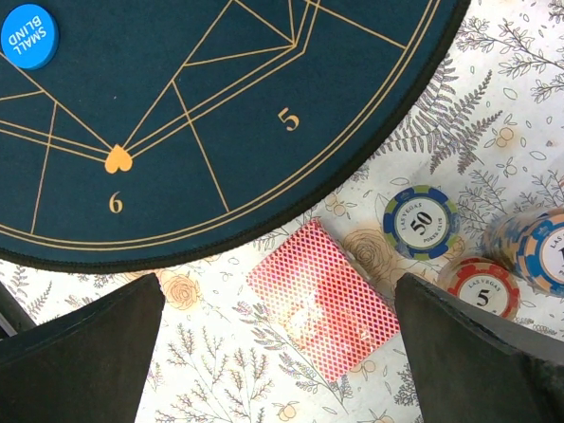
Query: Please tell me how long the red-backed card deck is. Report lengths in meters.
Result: 0.092
